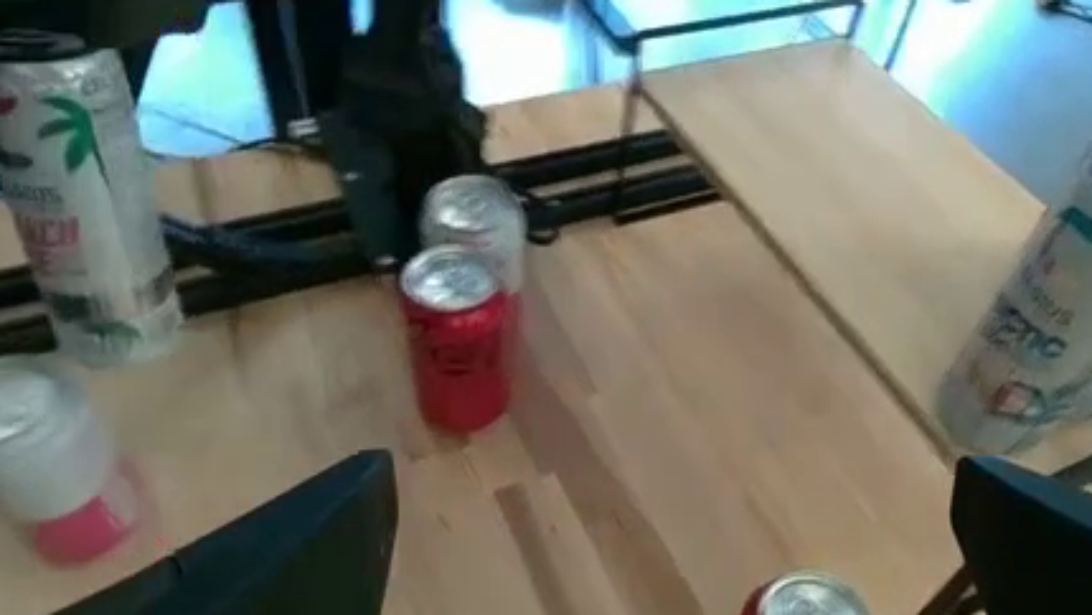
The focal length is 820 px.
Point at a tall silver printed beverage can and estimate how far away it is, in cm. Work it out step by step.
Pixel: (69, 163)
Edges: (36, 34), (127, 362)
Apparent size = √((127 - 36)² + (362 - 34)²) = 340 px
True size ≈ 15.3 cm
Depth = focal length × true size / apparent size = 820 × 15.3 / 340 = 36.9 cm
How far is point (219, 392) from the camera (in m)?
0.56
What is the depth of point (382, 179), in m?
0.68
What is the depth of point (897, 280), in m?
0.48
